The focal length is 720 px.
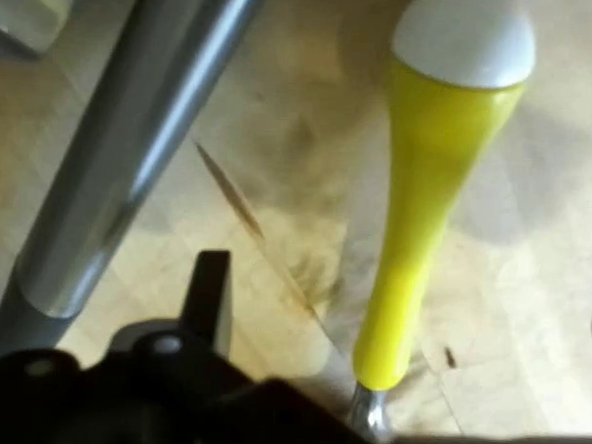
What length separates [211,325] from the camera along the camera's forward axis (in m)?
0.128

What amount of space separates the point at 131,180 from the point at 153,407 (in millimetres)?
59

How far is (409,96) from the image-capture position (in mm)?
142

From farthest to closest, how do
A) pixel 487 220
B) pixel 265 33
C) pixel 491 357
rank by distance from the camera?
pixel 491 357
pixel 487 220
pixel 265 33

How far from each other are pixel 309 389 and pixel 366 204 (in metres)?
0.078

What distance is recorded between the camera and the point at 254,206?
0.190 metres

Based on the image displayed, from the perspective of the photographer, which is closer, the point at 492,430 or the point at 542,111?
the point at 542,111

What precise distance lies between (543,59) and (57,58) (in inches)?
4.33

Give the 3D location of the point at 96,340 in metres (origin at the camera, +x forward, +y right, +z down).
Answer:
(0.225, -0.063, 0.037)

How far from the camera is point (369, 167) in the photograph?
0.181 m

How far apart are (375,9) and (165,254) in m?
0.091

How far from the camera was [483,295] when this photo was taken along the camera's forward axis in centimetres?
20.7

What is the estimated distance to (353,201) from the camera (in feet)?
0.616

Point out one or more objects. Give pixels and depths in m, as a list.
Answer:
- yellow-handled scooper (417, 213): 0.158 m
- tabletop (527, 325): 0.215 m

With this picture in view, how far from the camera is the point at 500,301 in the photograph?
209 mm

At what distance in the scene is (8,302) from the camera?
0.179m

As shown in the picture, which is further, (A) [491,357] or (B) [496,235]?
(A) [491,357]

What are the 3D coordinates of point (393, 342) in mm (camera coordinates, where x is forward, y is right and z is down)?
(188, 25, 31)
